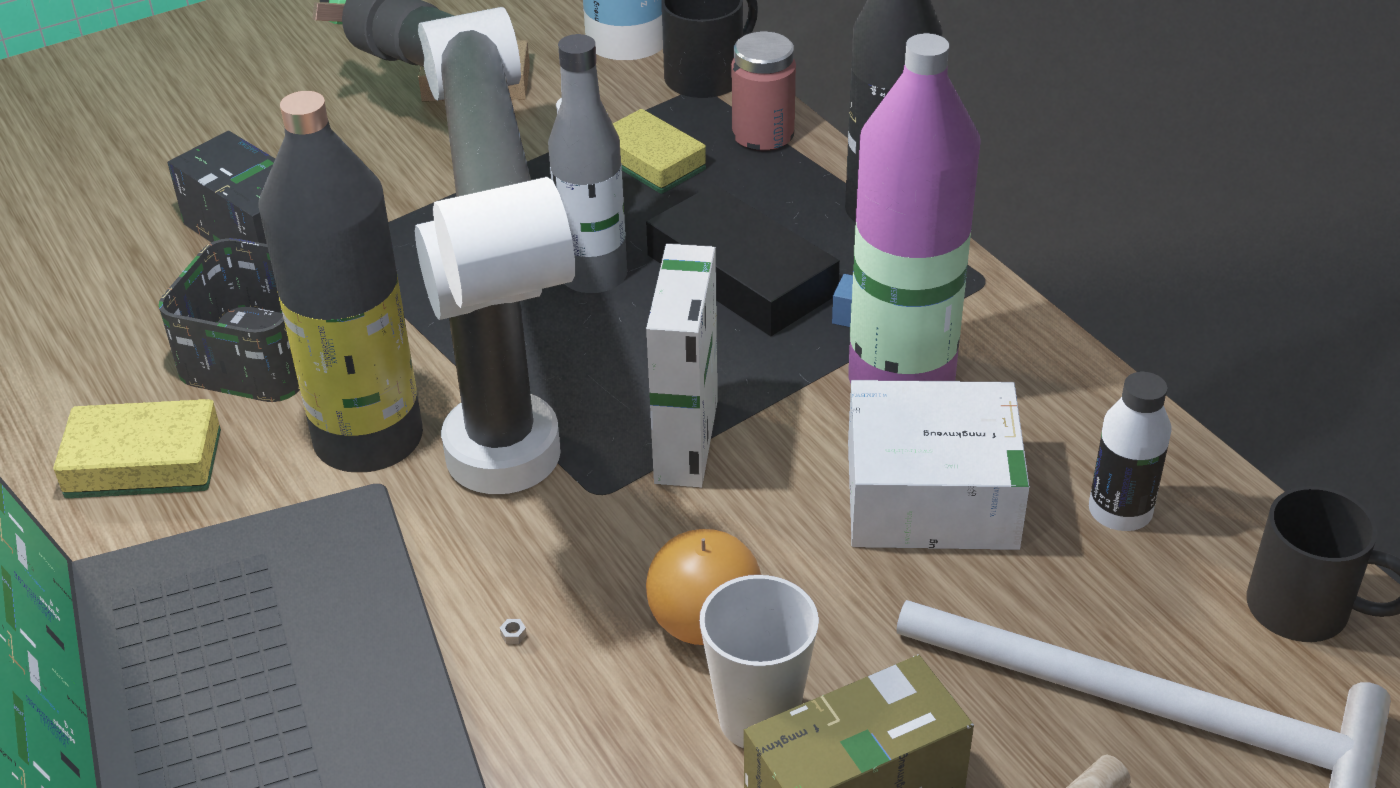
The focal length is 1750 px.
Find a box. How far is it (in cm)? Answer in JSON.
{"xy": [749, 258], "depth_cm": 150.5}
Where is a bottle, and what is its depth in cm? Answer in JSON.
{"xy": [588, 171], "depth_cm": 145.0}
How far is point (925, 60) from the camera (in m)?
1.232
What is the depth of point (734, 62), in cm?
165.6
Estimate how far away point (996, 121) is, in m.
2.955
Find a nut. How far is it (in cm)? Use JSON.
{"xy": [513, 626], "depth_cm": 124.9}
